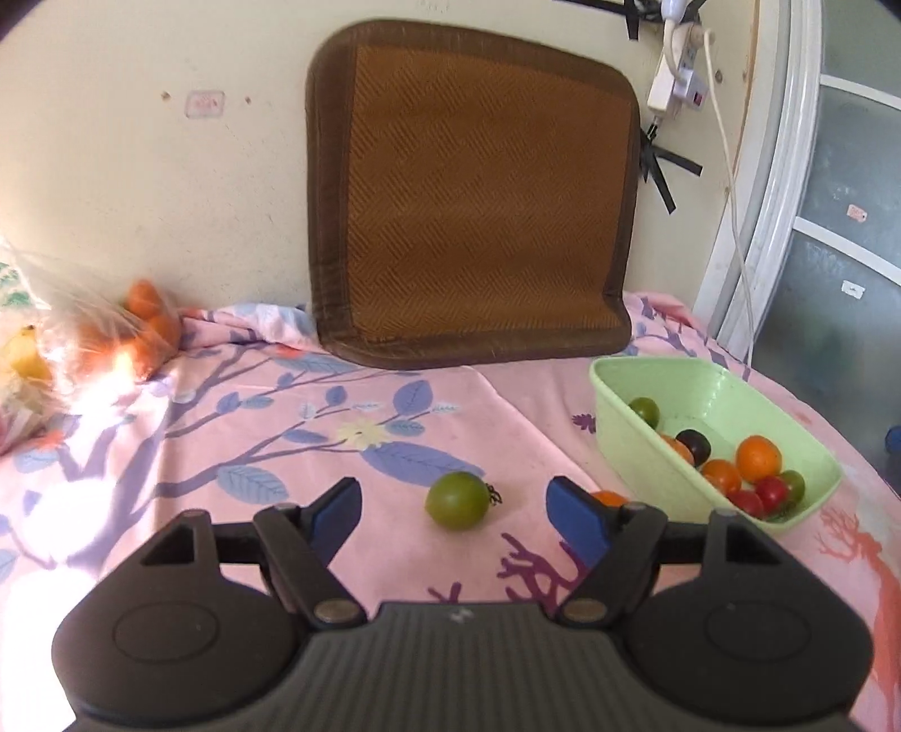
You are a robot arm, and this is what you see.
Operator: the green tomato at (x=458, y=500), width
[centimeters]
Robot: 3 centimeters
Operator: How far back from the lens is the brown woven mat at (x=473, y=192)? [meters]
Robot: 0.37 meters
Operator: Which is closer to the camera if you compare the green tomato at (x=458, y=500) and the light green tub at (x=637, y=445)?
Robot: the green tomato
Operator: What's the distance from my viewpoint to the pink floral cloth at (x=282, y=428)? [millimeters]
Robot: 237 millimeters
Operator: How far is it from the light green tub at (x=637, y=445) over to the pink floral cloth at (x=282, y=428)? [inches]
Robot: 8 inches
